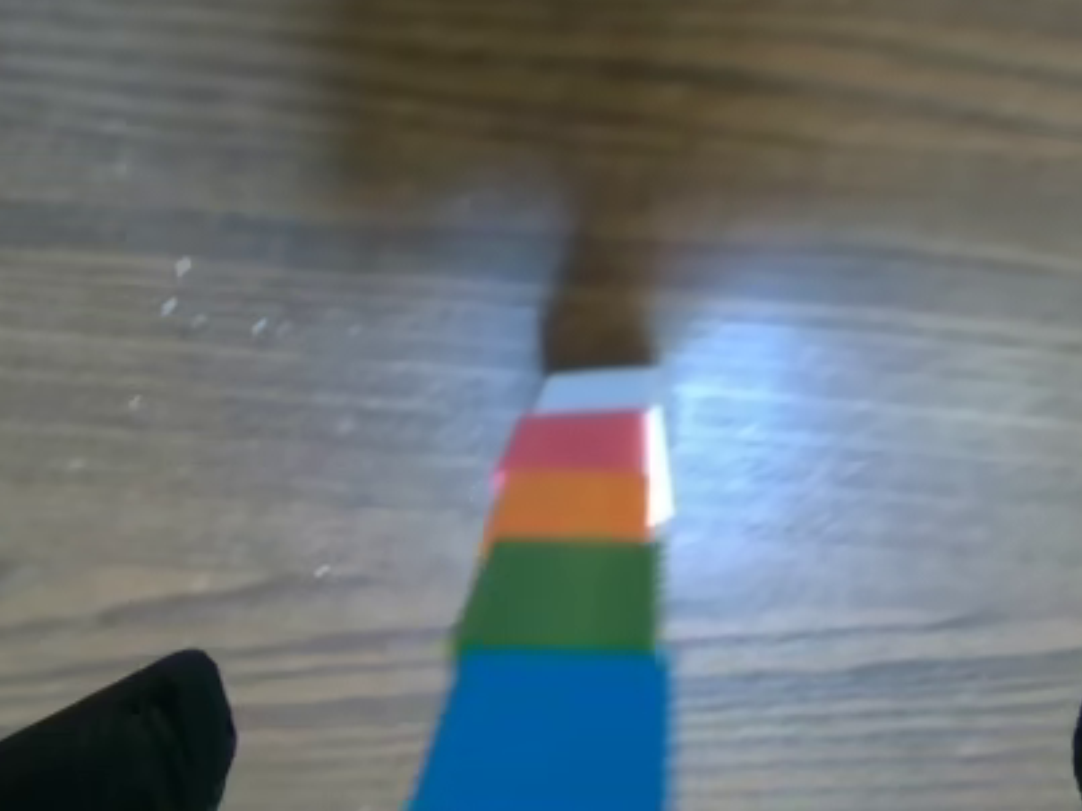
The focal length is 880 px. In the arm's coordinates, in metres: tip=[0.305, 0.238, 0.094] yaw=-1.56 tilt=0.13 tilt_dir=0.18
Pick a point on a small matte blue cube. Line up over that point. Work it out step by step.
Small matte blue cube: pixel (538, 804)
Spot straight below the gripper: (660, 579)
Gap right in the image ≈ -0.012 m
Gap up in the image ≈ -0.011 m
Image right, in the arm's axes = (cos(yaw), sin(yaw)) = (cos(-1.56), sin(-1.56)) = (0.011, -1.000)
Image up, in the arm's axes = (-sin(yaw), cos(yaw)) = (1.000, 0.011)
Move = gap right × image right + gap up × image up = -0.012 × (0.011, -1.000) + (-0.011) × (1.000, 0.011) = (-0.011, 0.012) m
Target = tip + move = (0.305, 0.238) + (-0.011, 0.012) = (0.294, 0.250) m
Length of the move = √((-0.011)² + 0.012²) = 0.016 m
Lined up before the move (within 0.02 m)? 0.016 < 0.02, so yes
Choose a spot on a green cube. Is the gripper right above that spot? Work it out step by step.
Green cube: pixel (562, 597)
Spot straight below the gripper: (660, 579)
Gap right in the image ≈ -0.014 m
Gap up in the image ≈ -0.003 m
Image right, in the arm's axes = (cos(yaw), sin(yaw)) = (cos(-1.56), sin(-1.56)) = (0.011, -1.000)
Image up, in the arm's axes = (-sin(yaw), cos(yaw)) = (1.000, 0.011)
Move = gap right × image right + gap up × image up = -0.014 × (0.011, -1.000) + (-0.003) × (1.000, 0.011) = (-0.003, 0.014) m
Target = tip + move = (0.305, 0.238) + (-0.003, 0.014) = (0.302, 0.252) m
Length of the move = √((-0.003)² + 0.014²) = 0.014 m
Lined up (within 0.02 m)? 0.014 < 0.02, so yes
